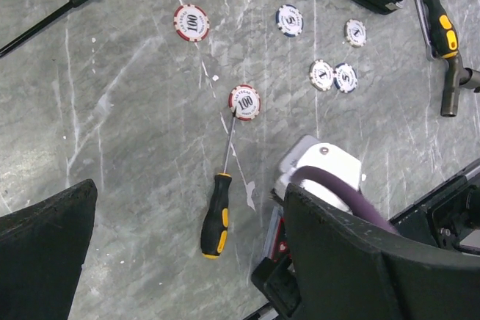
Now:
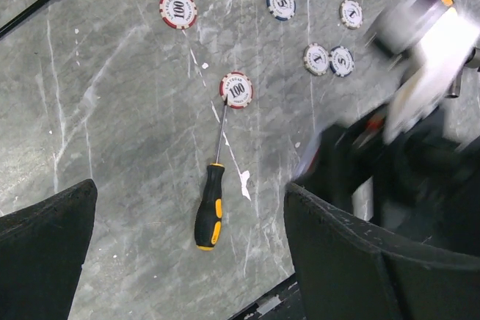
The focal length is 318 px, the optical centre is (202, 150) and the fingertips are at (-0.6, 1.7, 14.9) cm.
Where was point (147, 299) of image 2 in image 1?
[152, 306]
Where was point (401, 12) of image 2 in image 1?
[402, 33]
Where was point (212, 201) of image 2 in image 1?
[219, 210]
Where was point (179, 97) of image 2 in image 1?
[189, 107]
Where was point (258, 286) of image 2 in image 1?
[260, 296]
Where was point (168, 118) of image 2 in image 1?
[178, 127]
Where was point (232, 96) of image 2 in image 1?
[241, 108]
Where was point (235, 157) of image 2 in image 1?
[242, 168]
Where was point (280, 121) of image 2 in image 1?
[285, 134]
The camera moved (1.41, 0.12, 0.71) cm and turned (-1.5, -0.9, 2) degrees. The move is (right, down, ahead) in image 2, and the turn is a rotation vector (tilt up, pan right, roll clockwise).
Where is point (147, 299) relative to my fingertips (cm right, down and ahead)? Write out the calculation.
Match in image 1: (152, 306)
Lens distortion: small
With the camera's turn undone = (152, 306) rotated by (1.5, 0.9, -2) degrees = (163, 297)
Shift in x = 163 - 147 = 16 px
Pixels from centre = 163 - 202 = -39 px
Depth = (focal length * move right - pixels from centre * move ahead) / shift = (318 * 1.41 - (-39) * 0.71) / 16 = (448.38 - (-27.69)) / 16 = 476.07 / 16 = 29.8 cm
Right of the camera = (x - centre x) * depth / focal length = (147 - 202) * 29.8 / 318 = -5.2 cm
Down from the camera = (y - centre y) * depth / focal length = (299 - 150) * 29.8 / 318 = 14.0 cm
From the fingertips = (right, down, depth) - fingertips = (-5.2, 14.0, 29.8) - (-0.6, 1.7, 14.9) = (-4.6, 12.3, 14.9) cm
Between the fingers? no
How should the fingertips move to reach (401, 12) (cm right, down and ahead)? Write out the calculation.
Match in image 1: (402, 33)
Lens distortion: small
With the camera's turn undone = (402, 33) rotated by (1.5, 0.9, -2) degrees = (407, 15)
Shift in x = 407 - 401 = 6 px, too small to triangulate
Depth by eye: about 18.5 cm
Right of the camera: about 11.8 cm
Down from the camera: about -8.1 cm
From the fingertips = (right, down, depth) - fingertips = (11.8, -8.1, 18.5) - (-0.6, 1.7, 14.9) = (12.4, -9.8, 3.6) cm
Between the fingers? no
